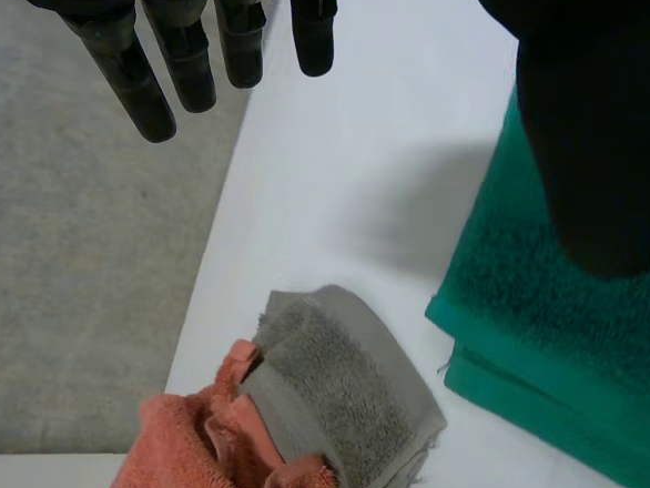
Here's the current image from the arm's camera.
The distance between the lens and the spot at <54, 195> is 533 mm.
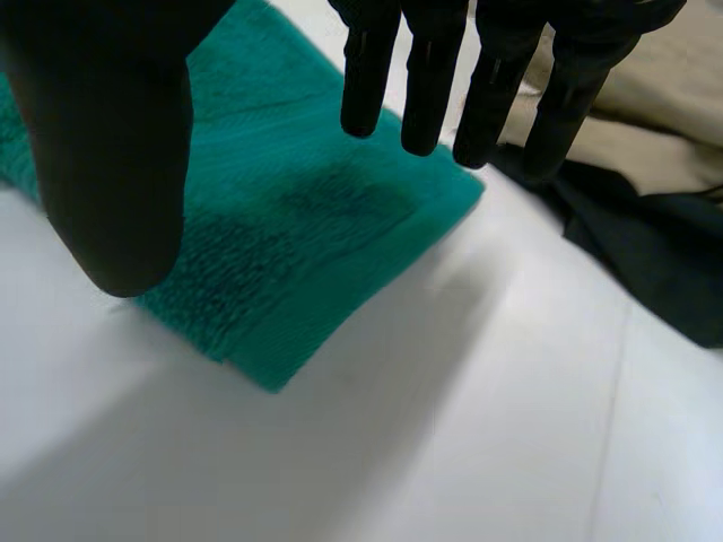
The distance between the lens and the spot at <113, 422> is 106 mm.
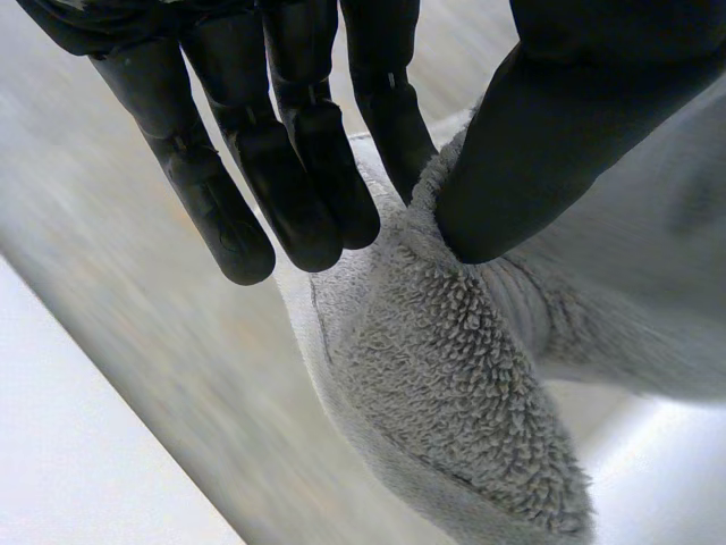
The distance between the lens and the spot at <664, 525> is 423 mm.
